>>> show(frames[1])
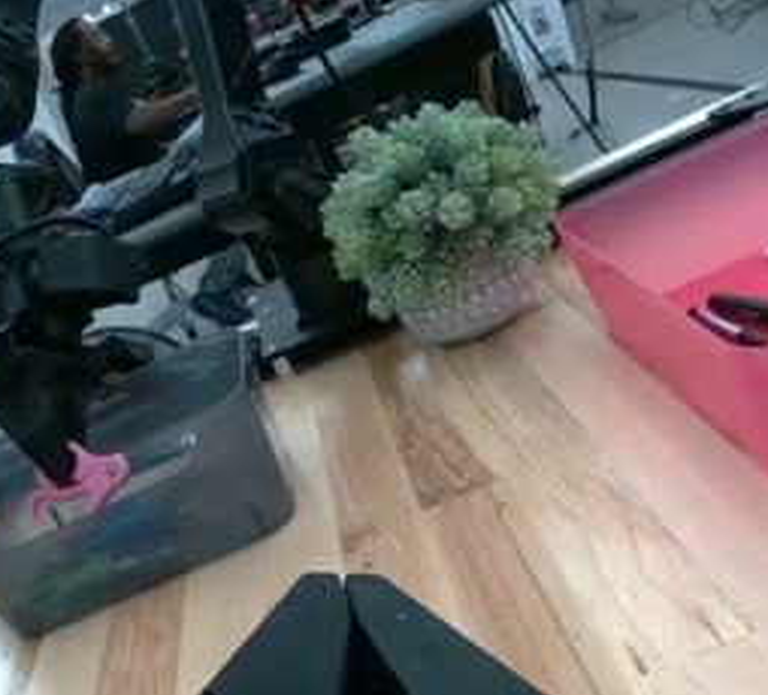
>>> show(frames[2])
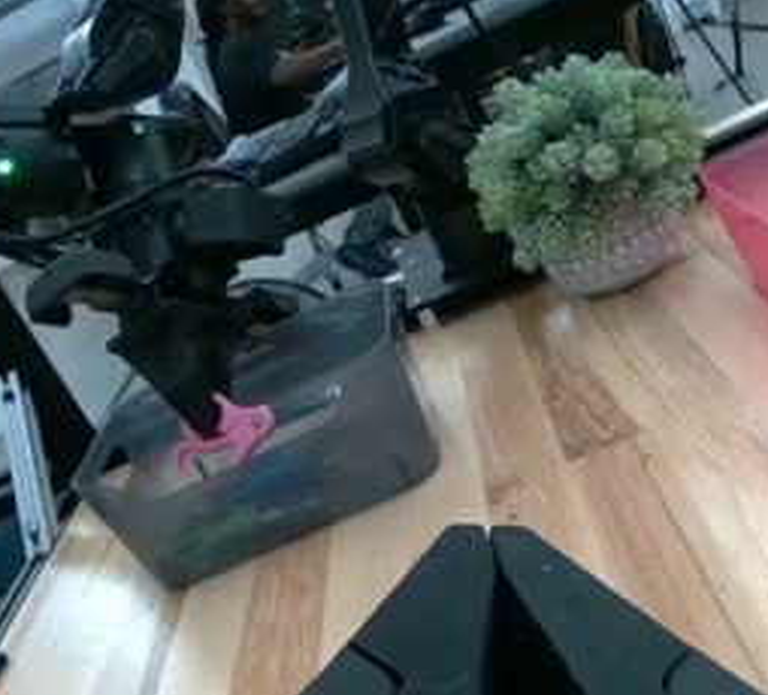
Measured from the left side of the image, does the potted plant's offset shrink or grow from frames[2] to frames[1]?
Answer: shrink
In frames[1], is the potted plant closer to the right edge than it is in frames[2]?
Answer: no
